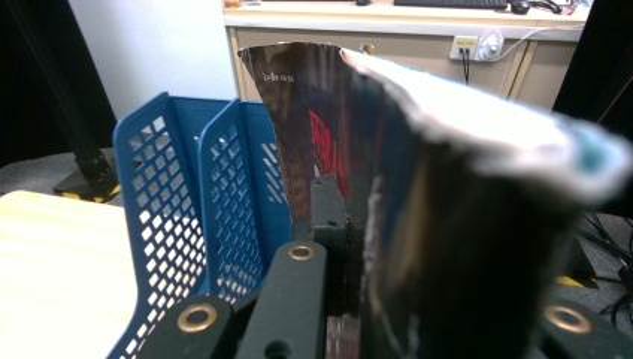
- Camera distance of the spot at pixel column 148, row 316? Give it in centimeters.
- 35.6 cm or so.
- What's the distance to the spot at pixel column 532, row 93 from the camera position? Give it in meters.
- 1.275 m.
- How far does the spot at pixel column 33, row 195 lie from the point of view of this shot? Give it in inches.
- Its depth is about 24.9 in.
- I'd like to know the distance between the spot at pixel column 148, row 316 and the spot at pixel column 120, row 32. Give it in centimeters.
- Close to 150.3 cm.
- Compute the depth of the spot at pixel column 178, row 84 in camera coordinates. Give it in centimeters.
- I'd estimate 156.3 cm.
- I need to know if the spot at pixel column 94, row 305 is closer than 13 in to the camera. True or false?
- False.
